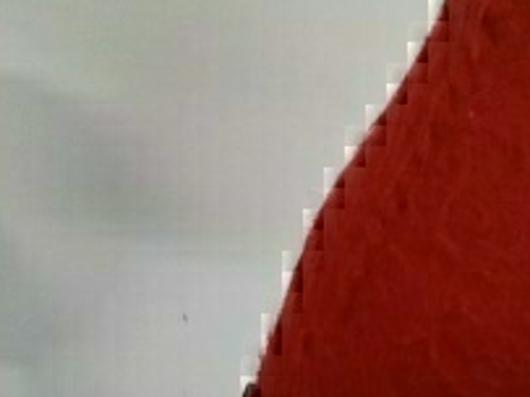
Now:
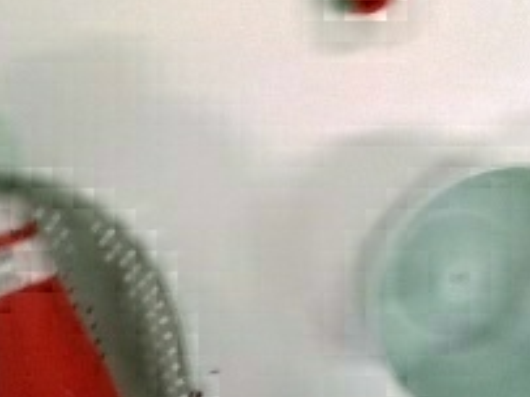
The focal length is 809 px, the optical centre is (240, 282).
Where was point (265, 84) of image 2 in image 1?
out of view
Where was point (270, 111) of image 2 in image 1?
out of view
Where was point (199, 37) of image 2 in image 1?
out of view
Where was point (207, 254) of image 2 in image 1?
out of view
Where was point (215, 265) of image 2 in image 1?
out of view
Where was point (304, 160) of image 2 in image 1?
out of view
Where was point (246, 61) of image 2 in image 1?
out of view
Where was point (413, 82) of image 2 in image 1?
out of view
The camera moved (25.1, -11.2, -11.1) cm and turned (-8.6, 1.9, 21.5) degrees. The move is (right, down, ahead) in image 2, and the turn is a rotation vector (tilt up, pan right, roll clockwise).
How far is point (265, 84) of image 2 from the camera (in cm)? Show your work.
Match in image 1: out of view, so can't triangulate
Depth by eye: about 44.8 cm
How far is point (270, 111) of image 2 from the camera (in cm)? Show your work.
Match in image 1: out of view, so can't triangulate
Depth by eye: about 44.7 cm
